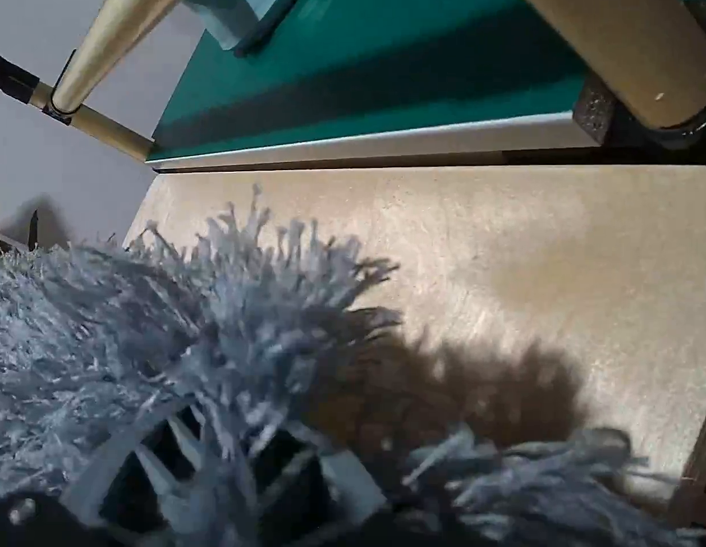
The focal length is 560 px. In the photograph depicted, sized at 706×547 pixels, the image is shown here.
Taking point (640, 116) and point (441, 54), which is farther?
point (441, 54)

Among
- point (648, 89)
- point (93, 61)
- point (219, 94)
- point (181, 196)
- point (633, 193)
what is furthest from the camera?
point (181, 196)

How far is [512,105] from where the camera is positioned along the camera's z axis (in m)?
0.183

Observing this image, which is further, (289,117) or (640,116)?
(289,117)

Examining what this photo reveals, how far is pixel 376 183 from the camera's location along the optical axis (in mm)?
272

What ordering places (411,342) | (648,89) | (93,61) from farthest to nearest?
(93,61)
(411,342)
(648,89)

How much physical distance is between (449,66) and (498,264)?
81mm

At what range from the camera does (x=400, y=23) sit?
10.42 inches

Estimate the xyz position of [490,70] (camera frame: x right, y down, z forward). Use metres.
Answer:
(0.050, -0.071, 0.198)

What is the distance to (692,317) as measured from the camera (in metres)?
0.143

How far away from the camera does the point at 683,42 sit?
0.135m

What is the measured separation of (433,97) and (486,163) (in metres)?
0.033

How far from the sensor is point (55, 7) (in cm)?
135.7

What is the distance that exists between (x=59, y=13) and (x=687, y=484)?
5.580ft

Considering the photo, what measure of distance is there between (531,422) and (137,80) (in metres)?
1.610

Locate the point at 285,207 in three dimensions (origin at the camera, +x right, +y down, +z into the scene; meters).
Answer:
(-0.039, -0.040, 0.336)

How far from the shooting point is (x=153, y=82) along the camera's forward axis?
1.529 metres

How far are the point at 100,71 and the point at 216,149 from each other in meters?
0.102

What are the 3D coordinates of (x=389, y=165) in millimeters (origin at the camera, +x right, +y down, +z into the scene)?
(19, -52, 274)

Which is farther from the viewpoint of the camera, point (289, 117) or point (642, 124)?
point (289, 117)

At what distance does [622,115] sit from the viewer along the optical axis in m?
0.173

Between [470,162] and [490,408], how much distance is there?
0.103 meters

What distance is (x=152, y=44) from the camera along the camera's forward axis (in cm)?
150.8
